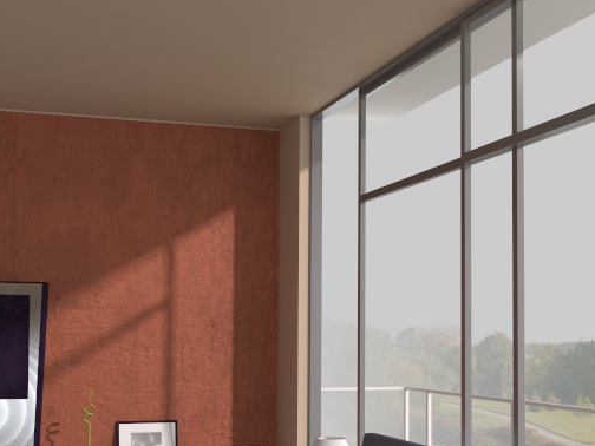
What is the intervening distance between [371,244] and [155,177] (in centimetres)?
1767

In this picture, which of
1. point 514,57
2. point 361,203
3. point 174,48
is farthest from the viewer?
point 361,203

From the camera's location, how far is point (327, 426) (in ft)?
84.1

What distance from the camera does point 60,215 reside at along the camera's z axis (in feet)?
26.4

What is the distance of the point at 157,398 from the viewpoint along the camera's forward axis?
811cm

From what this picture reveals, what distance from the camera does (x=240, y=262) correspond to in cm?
840

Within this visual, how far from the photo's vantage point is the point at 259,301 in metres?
8.41

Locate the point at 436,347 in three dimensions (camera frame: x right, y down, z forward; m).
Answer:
(3.31, 2.97, 24.76)

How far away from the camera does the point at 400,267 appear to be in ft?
83.1

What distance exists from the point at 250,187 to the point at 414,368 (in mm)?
17153

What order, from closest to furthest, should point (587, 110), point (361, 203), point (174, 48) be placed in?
point (587, 110)
point (174, 48)
point (361, 203)

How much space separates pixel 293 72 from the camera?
6780 mm

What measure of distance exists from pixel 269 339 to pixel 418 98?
232 cm

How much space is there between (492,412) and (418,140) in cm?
677

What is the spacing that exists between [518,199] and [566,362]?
19553 millimetres

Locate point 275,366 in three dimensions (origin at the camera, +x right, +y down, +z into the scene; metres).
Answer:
(-0.17, 1.15, 8.39)

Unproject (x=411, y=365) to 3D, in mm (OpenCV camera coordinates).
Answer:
(2740, 3422, 24946)

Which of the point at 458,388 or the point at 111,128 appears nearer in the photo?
the point at 111,128

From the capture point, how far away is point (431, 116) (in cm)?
2541

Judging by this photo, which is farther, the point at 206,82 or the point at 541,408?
the point at 541,408

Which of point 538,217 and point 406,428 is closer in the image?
point 406,428

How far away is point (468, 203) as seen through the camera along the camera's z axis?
5388 mm

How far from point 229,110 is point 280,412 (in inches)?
94.3
